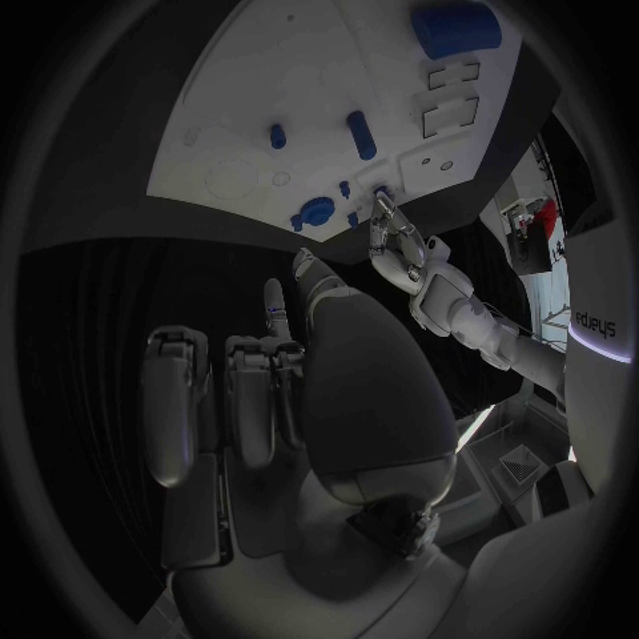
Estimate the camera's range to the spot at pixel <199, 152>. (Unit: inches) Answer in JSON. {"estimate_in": 5}
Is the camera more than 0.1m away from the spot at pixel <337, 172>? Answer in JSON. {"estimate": true}
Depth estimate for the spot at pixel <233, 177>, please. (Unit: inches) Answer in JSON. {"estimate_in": 7}
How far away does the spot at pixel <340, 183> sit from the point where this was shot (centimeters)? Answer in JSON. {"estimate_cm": 24}
